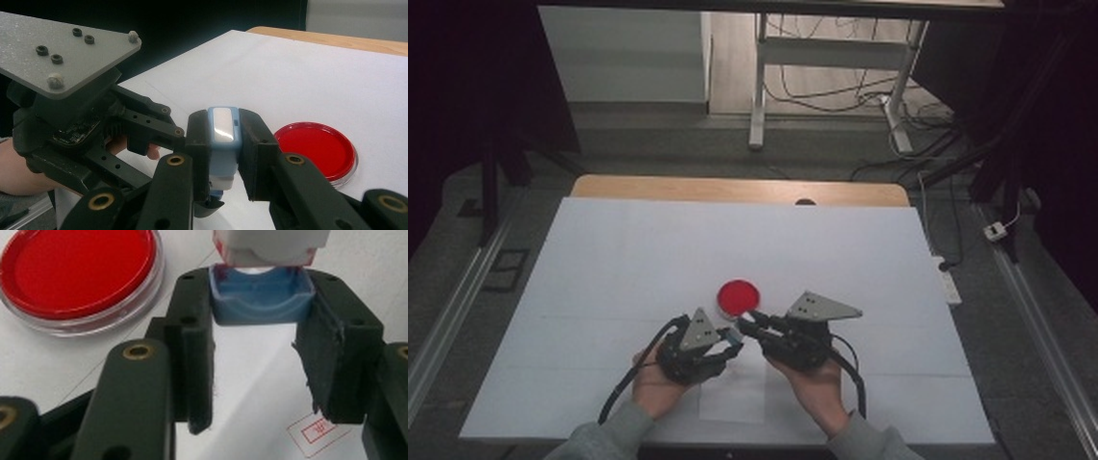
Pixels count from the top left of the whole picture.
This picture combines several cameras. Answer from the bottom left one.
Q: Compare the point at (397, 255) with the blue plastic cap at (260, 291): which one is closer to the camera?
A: The blue plastic cap at (260, 291) is closer.
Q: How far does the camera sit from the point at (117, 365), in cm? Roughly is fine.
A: 7 cm or so.
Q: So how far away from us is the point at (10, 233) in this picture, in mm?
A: About 211 mm.
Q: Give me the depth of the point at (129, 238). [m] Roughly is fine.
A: Maybe 0.18 m.
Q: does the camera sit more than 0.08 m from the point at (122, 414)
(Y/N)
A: N
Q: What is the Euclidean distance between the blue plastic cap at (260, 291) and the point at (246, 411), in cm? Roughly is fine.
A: Best guess: 7 cm.
